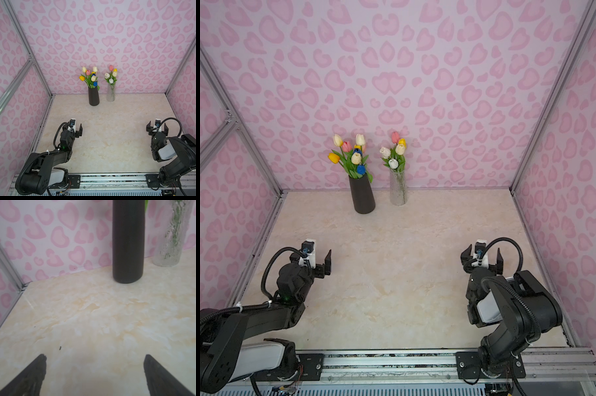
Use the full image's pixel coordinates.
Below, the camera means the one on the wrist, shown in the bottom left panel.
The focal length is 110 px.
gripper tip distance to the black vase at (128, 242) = 11.2 in
